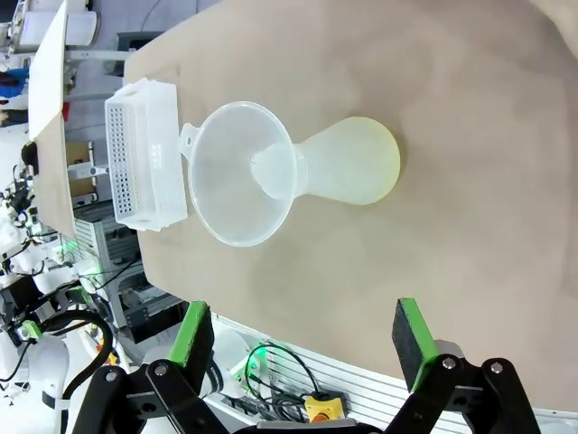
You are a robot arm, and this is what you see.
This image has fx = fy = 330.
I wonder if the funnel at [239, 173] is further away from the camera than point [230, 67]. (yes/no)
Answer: No.
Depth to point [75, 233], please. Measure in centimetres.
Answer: 126.7 centimetres.
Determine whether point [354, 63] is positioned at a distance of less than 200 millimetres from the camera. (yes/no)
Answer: No.
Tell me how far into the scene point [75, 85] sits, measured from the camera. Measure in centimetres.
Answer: 296.7 centimetres.
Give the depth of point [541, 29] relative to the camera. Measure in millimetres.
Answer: 223 millimetres.
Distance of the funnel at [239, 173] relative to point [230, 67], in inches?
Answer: 11.9 inches.
